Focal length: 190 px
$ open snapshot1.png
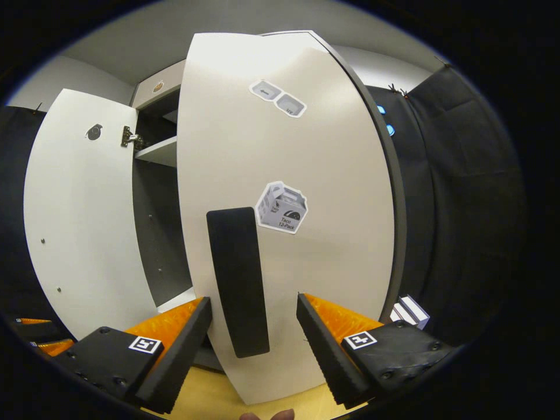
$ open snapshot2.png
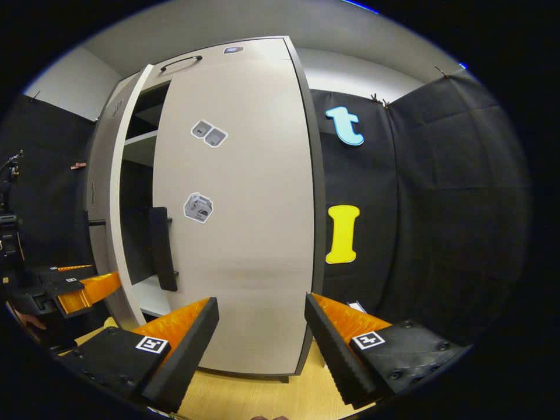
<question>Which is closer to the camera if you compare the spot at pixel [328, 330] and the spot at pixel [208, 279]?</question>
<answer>The spot at pixel [328, 330] is in front.</answer>
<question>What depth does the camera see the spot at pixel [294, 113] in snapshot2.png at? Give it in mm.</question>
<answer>About 259 mm.</answer>
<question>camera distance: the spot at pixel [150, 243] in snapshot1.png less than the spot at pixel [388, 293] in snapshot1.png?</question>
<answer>no</answer>
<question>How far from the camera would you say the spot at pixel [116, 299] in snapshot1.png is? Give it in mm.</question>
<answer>213 mm from the camera.</answer>
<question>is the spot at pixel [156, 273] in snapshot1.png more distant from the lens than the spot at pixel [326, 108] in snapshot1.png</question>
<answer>yes</answer>
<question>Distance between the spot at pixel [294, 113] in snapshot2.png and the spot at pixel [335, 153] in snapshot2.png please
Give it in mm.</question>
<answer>680 mm</answer>
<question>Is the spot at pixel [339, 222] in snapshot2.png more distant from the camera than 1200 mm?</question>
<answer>no</answer>
